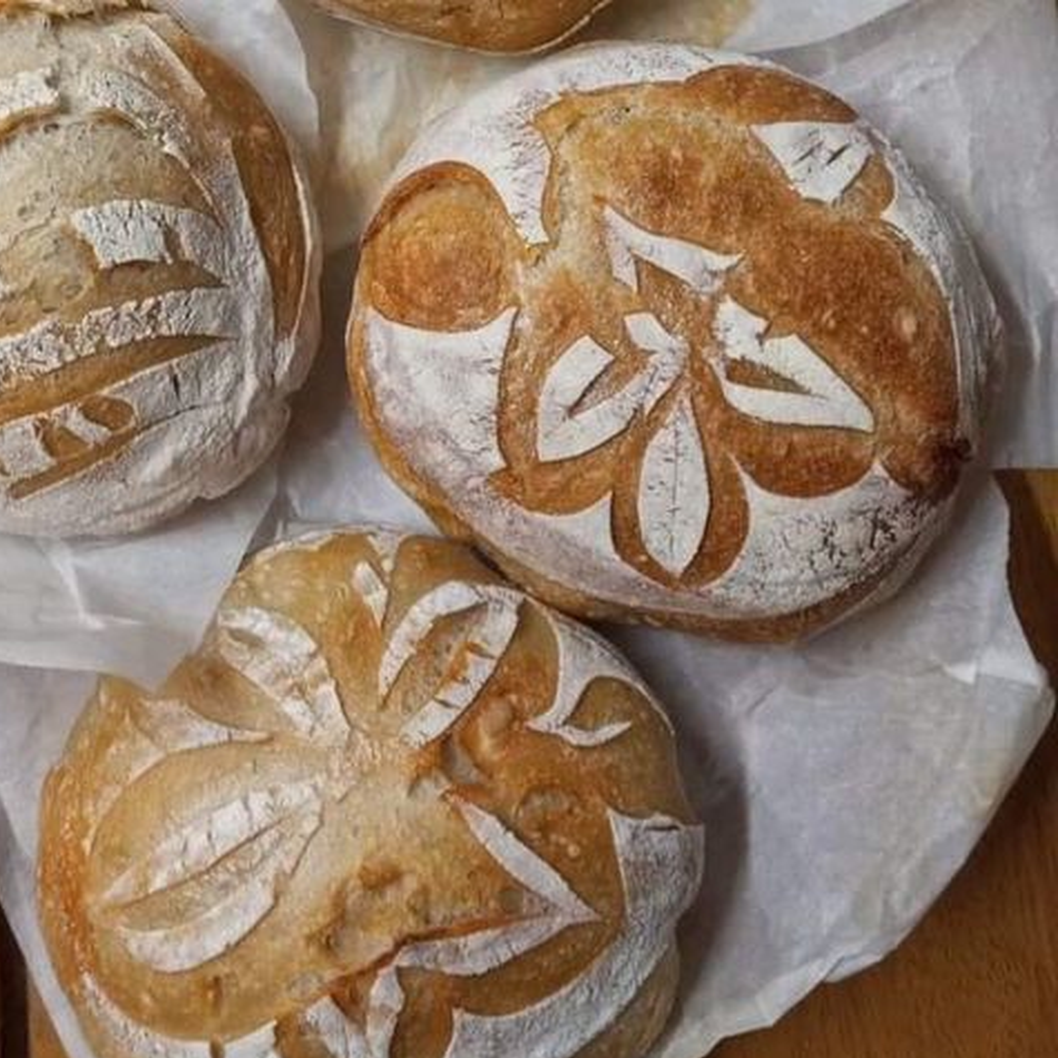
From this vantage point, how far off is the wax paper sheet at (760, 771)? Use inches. 34.0in.
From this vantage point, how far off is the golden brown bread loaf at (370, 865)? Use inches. 30.2in.
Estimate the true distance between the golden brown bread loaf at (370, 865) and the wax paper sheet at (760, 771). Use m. 0.163m.
